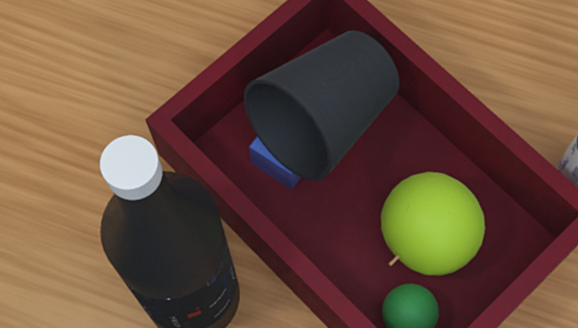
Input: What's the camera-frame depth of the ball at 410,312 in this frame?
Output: 74.1 cm, roughly.
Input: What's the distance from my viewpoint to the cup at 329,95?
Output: It's roughly 71.9 cm from the lens.
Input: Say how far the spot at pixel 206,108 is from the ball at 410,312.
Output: Somewhere around 23.3 cm.
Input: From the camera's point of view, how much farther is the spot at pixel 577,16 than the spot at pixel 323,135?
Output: Looks like 17.0 cm.
